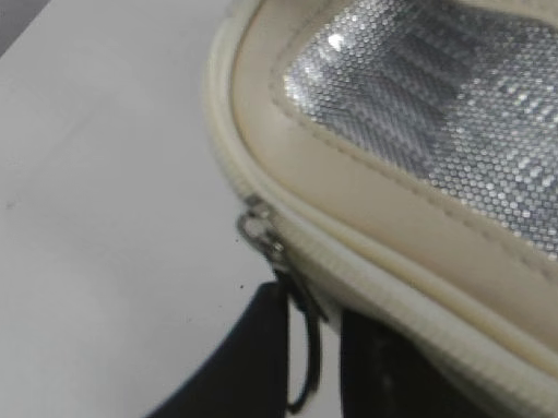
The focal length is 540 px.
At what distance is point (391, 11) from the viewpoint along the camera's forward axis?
4.19 inches

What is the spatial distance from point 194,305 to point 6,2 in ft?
0.869

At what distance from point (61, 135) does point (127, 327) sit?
0.123m

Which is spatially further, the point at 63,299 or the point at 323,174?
the point at 63,299

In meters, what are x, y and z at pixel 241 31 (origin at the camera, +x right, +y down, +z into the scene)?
(-0.008, -0.036, 0.107)

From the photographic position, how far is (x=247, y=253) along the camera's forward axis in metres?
0.252

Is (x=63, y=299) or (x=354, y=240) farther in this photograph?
(x=63, y=299)

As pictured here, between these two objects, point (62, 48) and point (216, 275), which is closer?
point (216, 275)

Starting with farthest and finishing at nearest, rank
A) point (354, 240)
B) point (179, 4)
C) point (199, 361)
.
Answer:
point (179, 4) > point (199, 361) > point (354, 240)

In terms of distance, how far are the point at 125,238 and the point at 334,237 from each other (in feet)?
0.667

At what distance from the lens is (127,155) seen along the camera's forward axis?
0.962 ft

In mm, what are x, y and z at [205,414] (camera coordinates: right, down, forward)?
(-9, 26, 72)

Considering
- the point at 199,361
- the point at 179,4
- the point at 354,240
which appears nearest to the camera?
the point at 354,240

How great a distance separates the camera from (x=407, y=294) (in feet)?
0.277

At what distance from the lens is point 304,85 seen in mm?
103

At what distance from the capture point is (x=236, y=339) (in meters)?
0.093

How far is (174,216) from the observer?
271mm

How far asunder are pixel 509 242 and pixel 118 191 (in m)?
0.237

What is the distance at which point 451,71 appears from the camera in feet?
0.328

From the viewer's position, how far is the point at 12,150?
31.7 cm

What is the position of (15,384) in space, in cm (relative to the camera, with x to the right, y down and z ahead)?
(-12.1, 8.0, 26.1)

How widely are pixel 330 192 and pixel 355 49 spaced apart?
3.1 cm
